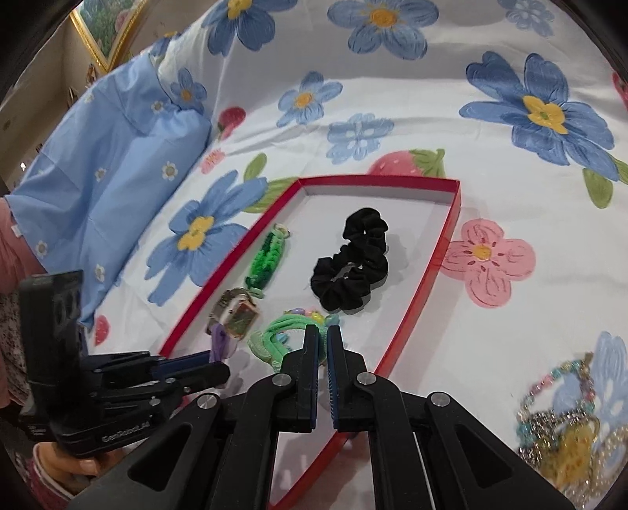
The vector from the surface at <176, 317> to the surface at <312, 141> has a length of 33.6cm.
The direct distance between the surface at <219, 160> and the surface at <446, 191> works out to 48.5cm.
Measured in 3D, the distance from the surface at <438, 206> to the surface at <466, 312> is 10.7cm.
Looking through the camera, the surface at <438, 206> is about 20.1cm away.
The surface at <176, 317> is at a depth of 26.5cm.
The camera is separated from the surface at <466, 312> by 14.1cm.
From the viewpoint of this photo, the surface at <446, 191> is 19.0cm away.
